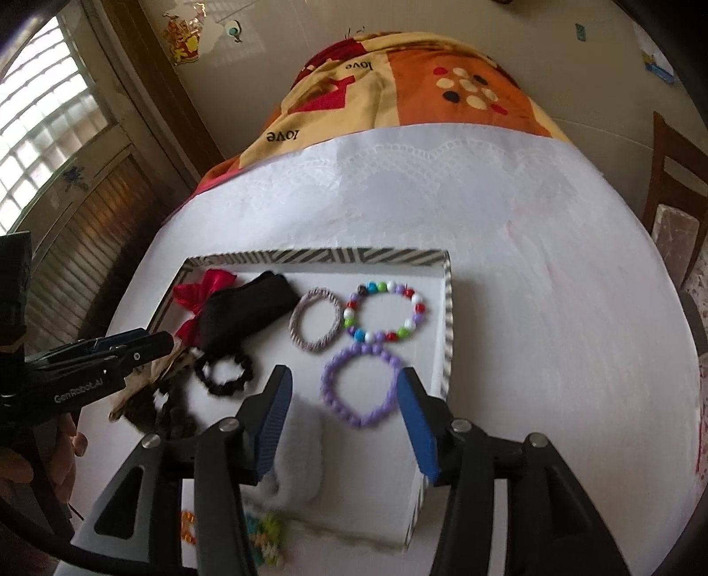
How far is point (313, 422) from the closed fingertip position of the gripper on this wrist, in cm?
7.5

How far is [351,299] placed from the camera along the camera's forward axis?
0.248 metres

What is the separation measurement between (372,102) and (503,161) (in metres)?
0.205

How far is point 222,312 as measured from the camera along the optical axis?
240 millimetres

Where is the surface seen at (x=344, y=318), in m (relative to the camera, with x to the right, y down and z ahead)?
(0.002, 0.015, 0.246)

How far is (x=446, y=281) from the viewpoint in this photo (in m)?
0.208

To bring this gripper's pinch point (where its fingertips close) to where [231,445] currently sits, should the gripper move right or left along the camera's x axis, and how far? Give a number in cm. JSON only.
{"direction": "left", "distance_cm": 3.5}

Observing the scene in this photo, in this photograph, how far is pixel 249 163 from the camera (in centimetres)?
37.5

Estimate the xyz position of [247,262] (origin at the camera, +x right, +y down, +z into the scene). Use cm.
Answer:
(-11.0, -4.6, 30.2)

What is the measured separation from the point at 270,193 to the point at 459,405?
336 mm

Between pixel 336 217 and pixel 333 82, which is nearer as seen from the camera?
pixel 336 217

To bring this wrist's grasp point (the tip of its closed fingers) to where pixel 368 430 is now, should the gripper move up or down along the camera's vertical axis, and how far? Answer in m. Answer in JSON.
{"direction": "down", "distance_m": 0.058}

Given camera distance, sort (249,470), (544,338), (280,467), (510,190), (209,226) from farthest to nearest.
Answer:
(209,226) > (510,190) > (544,338) > (280,467) > (249,470)

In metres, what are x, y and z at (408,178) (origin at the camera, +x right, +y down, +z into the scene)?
(0.076, -0.141, 0.281)

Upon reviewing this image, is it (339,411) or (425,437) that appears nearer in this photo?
(425,437)

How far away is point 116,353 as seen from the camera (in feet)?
0.406

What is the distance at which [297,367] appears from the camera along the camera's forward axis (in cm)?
23.0

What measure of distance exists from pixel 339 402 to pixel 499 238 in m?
0.223

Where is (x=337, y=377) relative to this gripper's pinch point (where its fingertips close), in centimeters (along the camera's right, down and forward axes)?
(-0.4, 2.4, 8.6)

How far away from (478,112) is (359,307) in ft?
1.053

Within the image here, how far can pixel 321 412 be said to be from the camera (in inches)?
7.94

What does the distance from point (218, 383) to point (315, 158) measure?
0.976 ft

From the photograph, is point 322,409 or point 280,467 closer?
point 280,467

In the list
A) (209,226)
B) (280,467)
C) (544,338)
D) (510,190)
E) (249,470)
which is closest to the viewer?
(249,470)

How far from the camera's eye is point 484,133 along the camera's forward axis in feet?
0.850

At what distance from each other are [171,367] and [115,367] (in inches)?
5.99

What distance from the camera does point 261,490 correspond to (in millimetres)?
141
